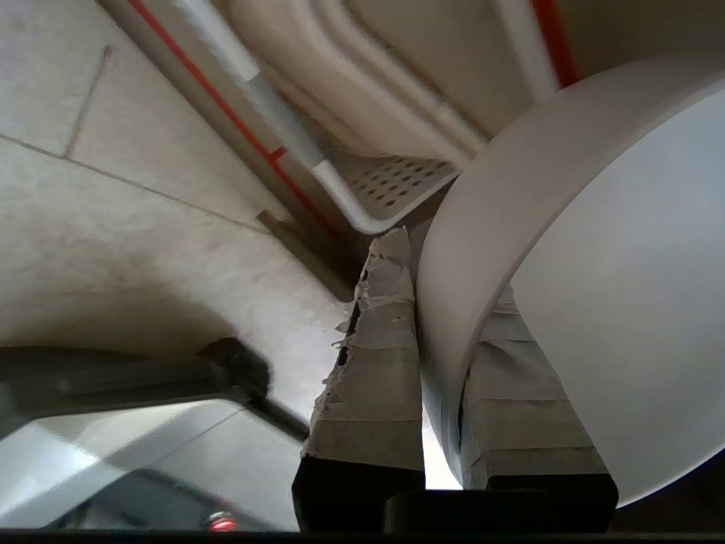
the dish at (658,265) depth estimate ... 5.0 inches
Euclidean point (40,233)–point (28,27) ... 8.2 inches
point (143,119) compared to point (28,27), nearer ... point (28,27)
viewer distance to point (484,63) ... 10.2 inches
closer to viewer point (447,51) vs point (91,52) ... point (447,51)
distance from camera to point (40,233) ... 22.0 inches
